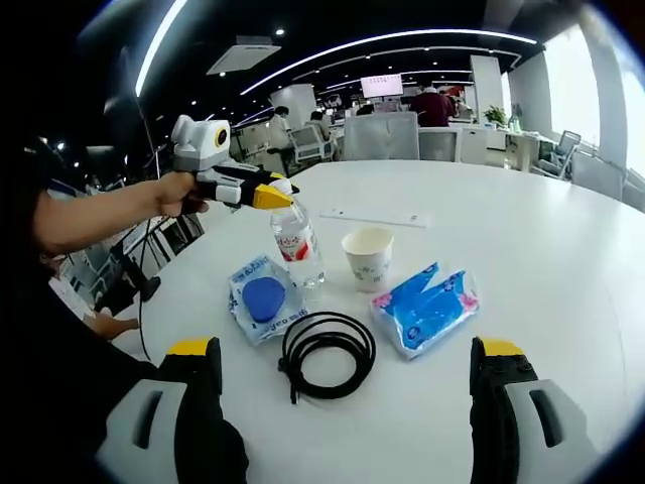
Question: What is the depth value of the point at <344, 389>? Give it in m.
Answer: 0.211 meters.

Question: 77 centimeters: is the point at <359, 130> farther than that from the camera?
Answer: Yes.

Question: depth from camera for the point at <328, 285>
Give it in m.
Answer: 0.375 meters.

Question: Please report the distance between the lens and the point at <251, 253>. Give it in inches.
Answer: 20.6 inches.

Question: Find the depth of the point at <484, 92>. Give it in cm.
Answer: 315.8 centimeters.

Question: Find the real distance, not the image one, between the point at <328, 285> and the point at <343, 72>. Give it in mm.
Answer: 6628 millimeters.

